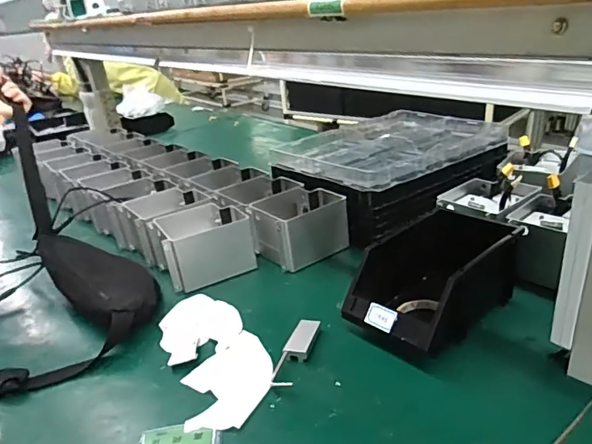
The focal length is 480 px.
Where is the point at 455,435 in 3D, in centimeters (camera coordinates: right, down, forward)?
(18.0, 24.3, 51.2)

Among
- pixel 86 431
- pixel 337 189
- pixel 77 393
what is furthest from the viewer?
pixel 337 189

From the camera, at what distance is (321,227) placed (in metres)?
0.915

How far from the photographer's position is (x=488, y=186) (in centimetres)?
91.9

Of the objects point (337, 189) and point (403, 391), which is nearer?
point (403, 391)

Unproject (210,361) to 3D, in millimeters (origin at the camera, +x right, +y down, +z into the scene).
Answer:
(-121, 201, 679)

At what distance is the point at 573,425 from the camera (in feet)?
1.647

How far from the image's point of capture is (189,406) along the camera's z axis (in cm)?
60.5

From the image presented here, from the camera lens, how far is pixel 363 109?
7.808 feet

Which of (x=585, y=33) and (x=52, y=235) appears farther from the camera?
(x=52, y=235)

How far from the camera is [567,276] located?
1.734 ft

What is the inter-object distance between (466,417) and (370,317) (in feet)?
0.604

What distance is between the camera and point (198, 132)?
2.008 m

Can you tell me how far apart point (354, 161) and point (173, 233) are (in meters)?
0.428

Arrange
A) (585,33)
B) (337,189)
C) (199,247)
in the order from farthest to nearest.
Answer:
(337,189), (199,247), (585,33)

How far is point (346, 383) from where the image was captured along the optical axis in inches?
24.05

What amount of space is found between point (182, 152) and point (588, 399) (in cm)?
114.2

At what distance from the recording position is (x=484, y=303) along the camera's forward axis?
66.3cm

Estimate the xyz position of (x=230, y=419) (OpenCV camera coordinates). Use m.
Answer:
(-0.080, 0.244, 0.575)

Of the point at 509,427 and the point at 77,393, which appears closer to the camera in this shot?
the point at 509,427

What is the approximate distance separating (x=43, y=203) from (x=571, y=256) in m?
0.868

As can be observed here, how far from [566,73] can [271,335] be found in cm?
51.8

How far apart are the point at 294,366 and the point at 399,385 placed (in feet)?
0.483
